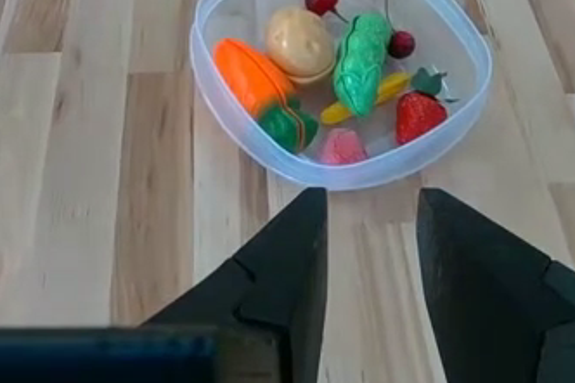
Depth reading at the orange carrot?
(A) 613 millimeters
(B) 335 millimeters
(C) 183 millimeters
(D) 100 millimeters
=> B
How far apart are the green cucumber at column 362, row 63 and the orange carrot at column 245, row 77 in real space, point to point?
(A) 73 millimeters
(B) 45 millimeters
=> A
How wide is the green cucumber, so I know how far to open the claw?
(A) 6 millimeters
(B) 10 millimeters
(C) 30 millimeters
(D) 17 millimeters
=> C
